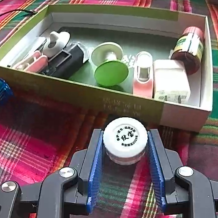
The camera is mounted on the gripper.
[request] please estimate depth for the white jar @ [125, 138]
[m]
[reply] It's 0.112 m away.
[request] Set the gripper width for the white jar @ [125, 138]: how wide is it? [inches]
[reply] It measures about 1.0 in.
